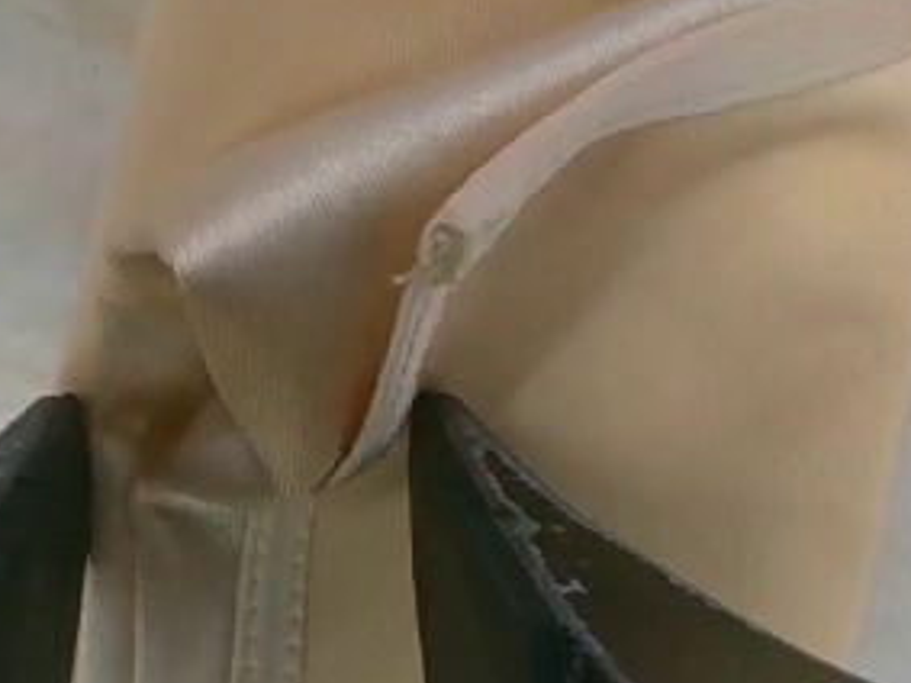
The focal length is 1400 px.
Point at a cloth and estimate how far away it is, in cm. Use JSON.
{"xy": [535, 156], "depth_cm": 14.2}
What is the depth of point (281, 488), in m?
0.152
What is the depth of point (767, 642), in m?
0.085
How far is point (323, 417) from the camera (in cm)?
14.9
